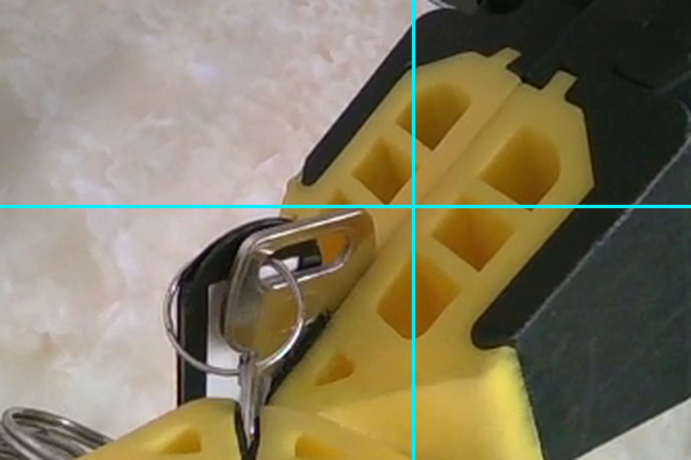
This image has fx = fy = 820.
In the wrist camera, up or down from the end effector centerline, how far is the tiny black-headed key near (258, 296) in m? up: 0.007 meters
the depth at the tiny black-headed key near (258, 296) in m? 0.109 meters
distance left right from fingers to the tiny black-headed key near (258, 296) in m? right: 0.001 meters
